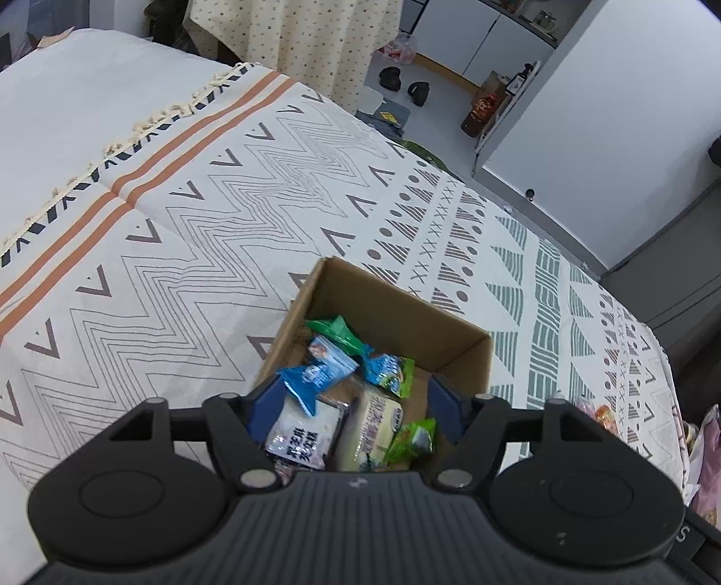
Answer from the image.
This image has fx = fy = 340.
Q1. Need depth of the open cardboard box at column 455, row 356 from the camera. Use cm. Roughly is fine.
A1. It's about 30 cm away.

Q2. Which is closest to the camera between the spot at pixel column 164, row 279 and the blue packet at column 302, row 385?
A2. The blue packet at column 302, row 385, by the look of it.

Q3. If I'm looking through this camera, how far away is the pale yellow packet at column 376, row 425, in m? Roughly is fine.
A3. Approximately 0.26 m.

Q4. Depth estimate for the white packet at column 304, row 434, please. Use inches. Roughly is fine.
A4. Depth: 9 in.

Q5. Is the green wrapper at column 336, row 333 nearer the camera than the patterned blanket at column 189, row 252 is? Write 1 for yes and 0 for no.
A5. 1

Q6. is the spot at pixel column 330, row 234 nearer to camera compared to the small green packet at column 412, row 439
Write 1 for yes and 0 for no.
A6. 0

